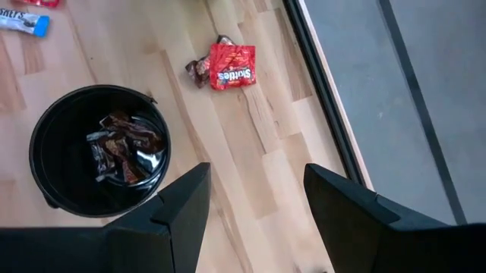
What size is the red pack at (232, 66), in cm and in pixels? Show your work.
True size: about 6.8 cm
Endpoints: (232, 45), (232, 86)
Size in pixels = 86 - 45 = 41 px
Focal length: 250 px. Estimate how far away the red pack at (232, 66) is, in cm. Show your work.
Depth = focal length * true size / size in pixels = 250 * 6.8 / 41 = 41.5 cm
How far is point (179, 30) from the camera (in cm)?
41.4
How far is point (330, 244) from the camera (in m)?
0.085
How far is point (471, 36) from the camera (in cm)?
161.6
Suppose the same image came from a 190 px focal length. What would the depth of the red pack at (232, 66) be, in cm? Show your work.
Depth = focal length * true size / size in pixels = 190 * 6.8 / 41 = 31.5 cm
